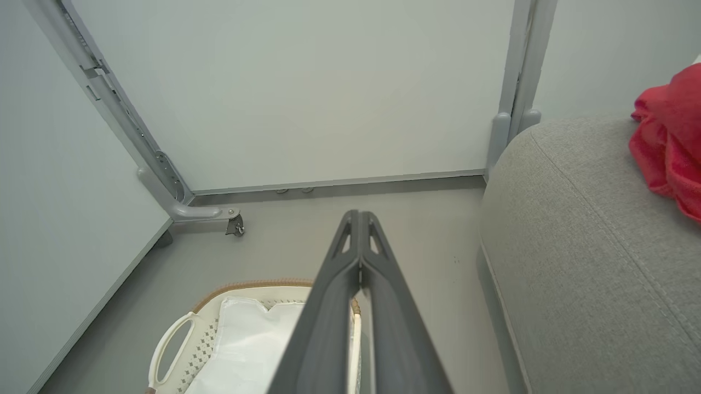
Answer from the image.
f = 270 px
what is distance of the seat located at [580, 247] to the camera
254 millimeters
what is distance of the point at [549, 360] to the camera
279 millimeters
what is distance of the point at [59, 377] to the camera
552 millimeters
